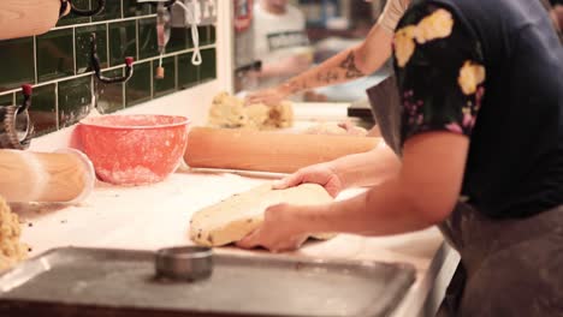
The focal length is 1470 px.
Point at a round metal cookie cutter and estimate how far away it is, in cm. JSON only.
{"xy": [184, 263], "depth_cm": 226.5}
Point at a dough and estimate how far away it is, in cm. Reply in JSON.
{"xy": [249, 213], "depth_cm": 261.1}
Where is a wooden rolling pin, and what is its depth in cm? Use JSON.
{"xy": [268, 149], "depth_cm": 318.0}
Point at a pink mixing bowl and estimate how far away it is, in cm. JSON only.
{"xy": [134, 147], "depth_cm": 298.2}
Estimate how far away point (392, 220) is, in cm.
228.8
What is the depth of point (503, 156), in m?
2.358
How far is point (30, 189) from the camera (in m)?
2.619
